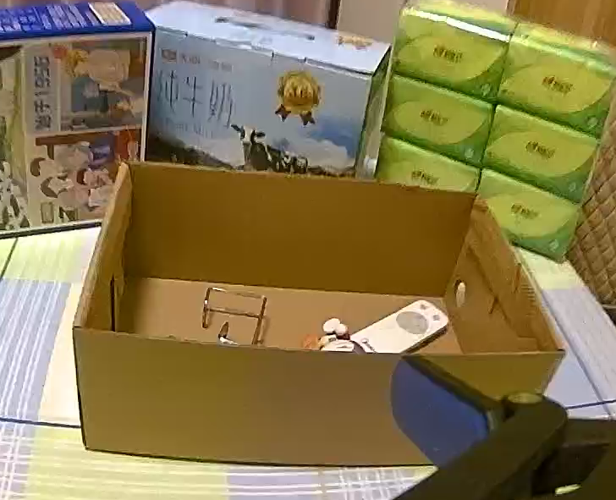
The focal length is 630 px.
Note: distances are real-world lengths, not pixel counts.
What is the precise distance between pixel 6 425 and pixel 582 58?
0.660 m

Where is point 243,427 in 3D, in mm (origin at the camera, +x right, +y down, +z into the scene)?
(-42, 123, 424)

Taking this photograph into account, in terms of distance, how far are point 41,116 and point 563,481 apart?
1.865ft

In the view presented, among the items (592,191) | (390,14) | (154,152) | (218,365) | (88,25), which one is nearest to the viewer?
(218,365)

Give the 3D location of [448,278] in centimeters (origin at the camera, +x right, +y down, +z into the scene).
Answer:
(14.6, 3.0, 64.0)

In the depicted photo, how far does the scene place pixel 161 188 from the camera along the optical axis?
54.1cm

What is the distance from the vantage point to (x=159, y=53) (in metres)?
0.643

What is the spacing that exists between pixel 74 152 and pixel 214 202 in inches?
6.30

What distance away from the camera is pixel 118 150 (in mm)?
612

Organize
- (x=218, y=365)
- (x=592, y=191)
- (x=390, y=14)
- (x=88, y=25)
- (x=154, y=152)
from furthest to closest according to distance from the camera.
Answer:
1. (x=390, y=14)
2. (x=592, y=191)
3. (x=154, y=152)
4. (x=88, y=25)
5. (x=218, y=365)

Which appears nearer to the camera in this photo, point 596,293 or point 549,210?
point 549,210

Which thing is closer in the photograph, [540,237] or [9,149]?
[9,149]

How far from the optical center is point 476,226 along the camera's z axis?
0.571m

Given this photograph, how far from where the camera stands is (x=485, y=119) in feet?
2.303

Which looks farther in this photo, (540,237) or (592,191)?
(592,191)

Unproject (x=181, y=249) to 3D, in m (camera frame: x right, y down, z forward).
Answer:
(-0.119, -0.001, 0.585)

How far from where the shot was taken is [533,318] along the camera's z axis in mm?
464

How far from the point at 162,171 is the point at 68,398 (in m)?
0.210

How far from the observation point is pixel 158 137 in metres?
0.700

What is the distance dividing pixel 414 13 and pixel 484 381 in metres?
0.437

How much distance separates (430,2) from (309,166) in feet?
0.810

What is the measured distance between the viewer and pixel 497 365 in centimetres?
41.1

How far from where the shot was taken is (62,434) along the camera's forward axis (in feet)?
1.443
